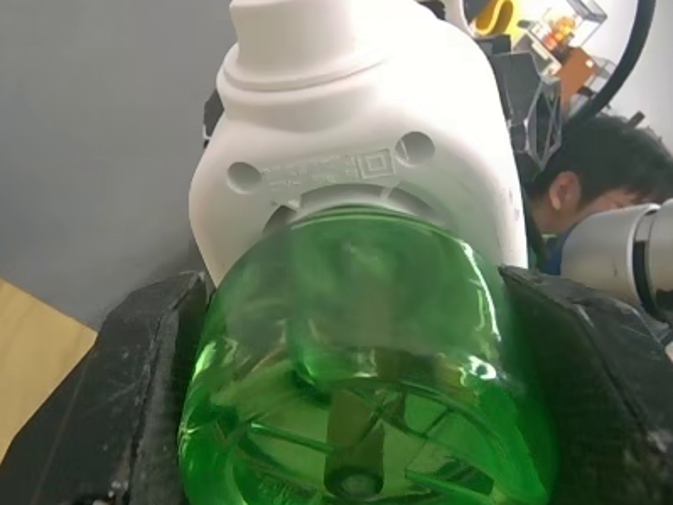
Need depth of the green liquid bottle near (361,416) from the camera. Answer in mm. 76
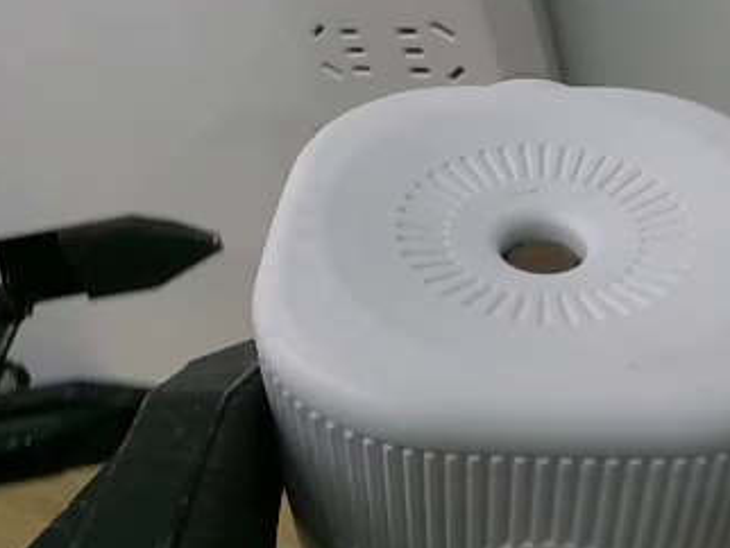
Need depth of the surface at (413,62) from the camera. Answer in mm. 251
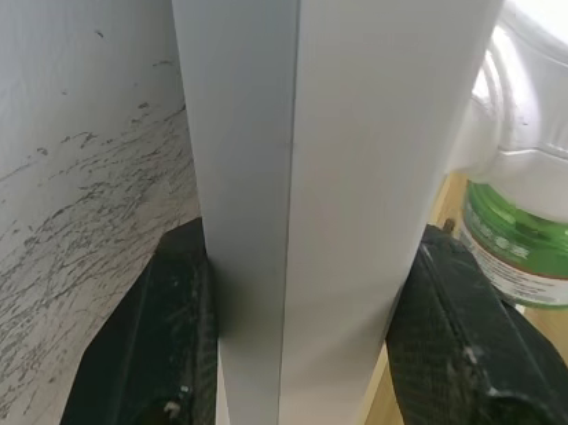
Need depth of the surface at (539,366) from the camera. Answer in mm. 64
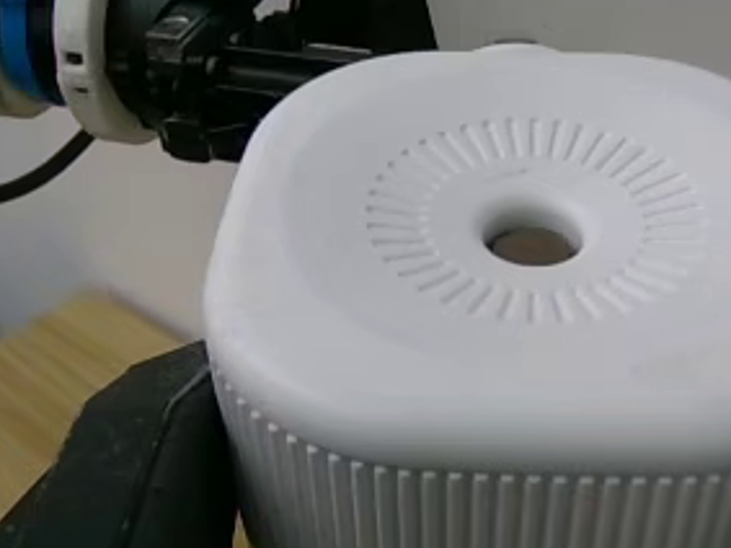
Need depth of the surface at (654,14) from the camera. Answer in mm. 212
